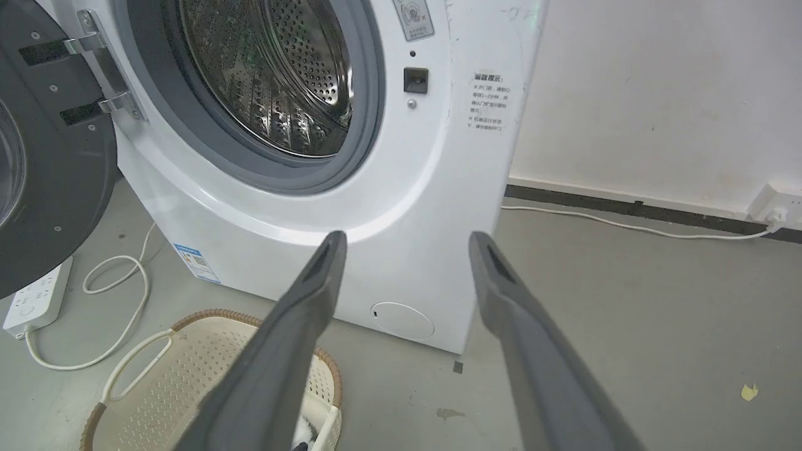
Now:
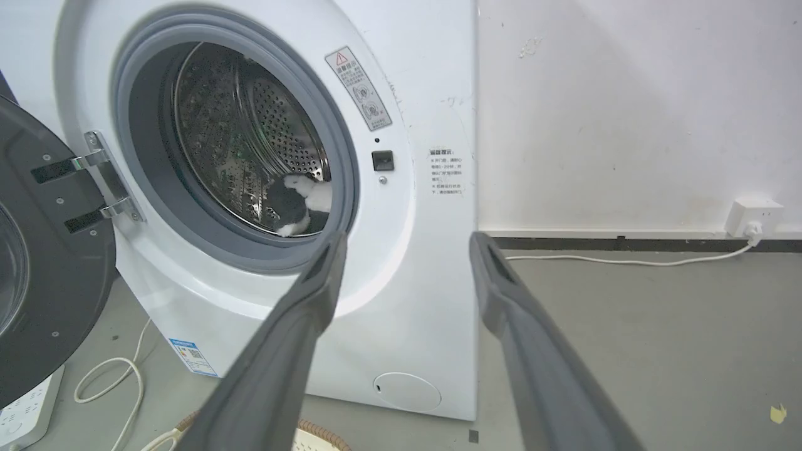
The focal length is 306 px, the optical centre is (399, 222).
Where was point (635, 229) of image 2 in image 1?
[654, 196]
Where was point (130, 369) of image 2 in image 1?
[136, 268]
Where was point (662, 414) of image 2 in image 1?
[639, 375]
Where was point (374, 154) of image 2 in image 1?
[407, 71]
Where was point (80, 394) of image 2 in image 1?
[89, 286]
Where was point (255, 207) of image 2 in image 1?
[264, 120]
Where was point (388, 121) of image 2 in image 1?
[430, 31]
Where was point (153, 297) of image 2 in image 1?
[157, 201]
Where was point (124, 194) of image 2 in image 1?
[123, 88]
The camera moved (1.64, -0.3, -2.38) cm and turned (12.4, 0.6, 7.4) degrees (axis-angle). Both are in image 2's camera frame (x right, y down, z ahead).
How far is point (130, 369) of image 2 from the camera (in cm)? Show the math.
Same point in image 1: (136, 268)
Lens distortion: too large to triangulate
Depth ≈ 72.0 cm
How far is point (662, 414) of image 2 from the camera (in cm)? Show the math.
Same point in image 1: (639, 375)
Lens distortion: too large to triangulate
Depth ≈ 49.2 cm
